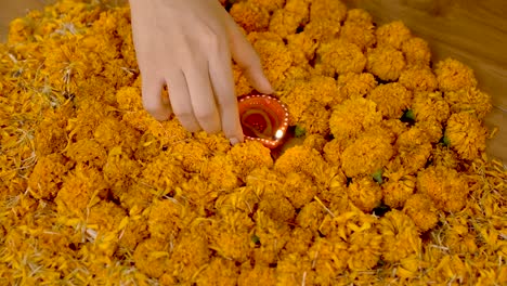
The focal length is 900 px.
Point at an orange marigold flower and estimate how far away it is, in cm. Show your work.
Location: (366, 155)
Edge pixels: (341, 167), (390, 144)
Size in pixels = √((390 − 341)² + (167 − 144)²) = 54 px
True size ≈ 4.4 cm
Distance from the camera = focal length × true size / size in pixels = 900 × 4.4 / 54 = 73.3 cm
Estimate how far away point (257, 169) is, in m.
0.728
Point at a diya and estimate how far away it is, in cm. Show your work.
Location: (263, 119)
Edge pixels: (246, 95), (281, 143)
Size in pixels = √((281 − 246)² + (143 − 95)²) = 59 px
True size ≈ 5.1 cm
Distance from the camera = focal length × true size / size in pixels = 900 × 5.1 / 59 = 77.8 cm
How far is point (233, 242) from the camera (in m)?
0.690
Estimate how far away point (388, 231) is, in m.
0.692
